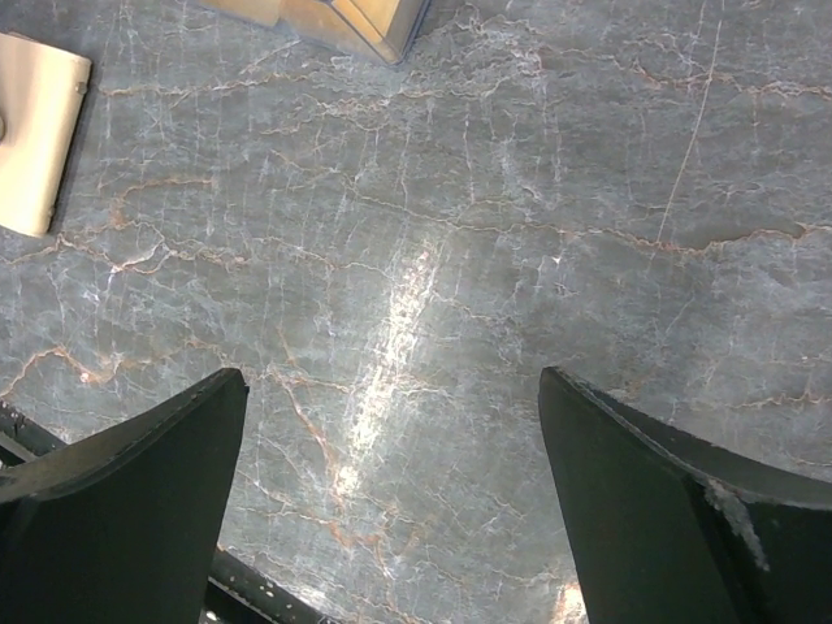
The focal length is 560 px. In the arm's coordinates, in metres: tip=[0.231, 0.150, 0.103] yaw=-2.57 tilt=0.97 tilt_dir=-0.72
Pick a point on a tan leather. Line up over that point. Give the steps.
Tan leather: at (29, 78)
Spot straight below the gripper: (476, 360)
Error right in the image ≈ -0.247 m
Error up in the image ≈ 0.153 m
Image right, in the arm's axes = (cos(yaw), sin(yaw)) = (cos(-2.57), sin(-2.57)) = (-0.841, -0.541)
Image up, in the arm's axes = (-sin(yaw), cos(yaw)) = (0.541, -0.841)
Move = error right × image right + error up × image up = -0.247 × (-0.841, -0.541) + 0.153 × (0.541, -0.841) = (0.290, 0.005) m
Target = tip + move = (0.231, 0.150) + (0.290, 0.005) = (0.521, 0.155) m
Length of the move = √(0.290² + 0.005²) = 0.290 m
Lined up before the move (within 0.02 m)? 0.290 ≥ 0.02, so no
